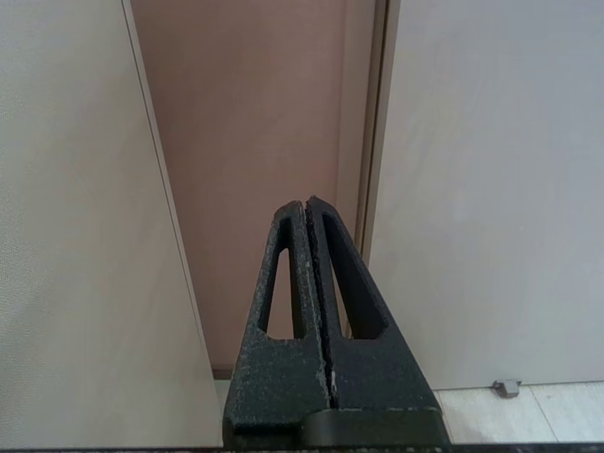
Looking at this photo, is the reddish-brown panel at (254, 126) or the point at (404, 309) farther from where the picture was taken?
Checking the reddish-brown panel at (254, 126) against the point at (404, 309), the farther from the camera turns out to be the point at (404, 309).
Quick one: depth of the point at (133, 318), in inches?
The point at (133, 318) lies at roughly 15.9 in from the camera.
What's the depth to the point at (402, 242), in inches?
Relative to the camera, the point at (402, 242) sits at a depth of 25.0 in.
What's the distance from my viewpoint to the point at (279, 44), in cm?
From where the picture was taken, the point at (279, 44) is about 53.9 cm away.
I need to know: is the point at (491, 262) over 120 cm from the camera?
No
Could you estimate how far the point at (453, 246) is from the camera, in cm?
The point at (453, 246) sits 64.5 cm from the camera.
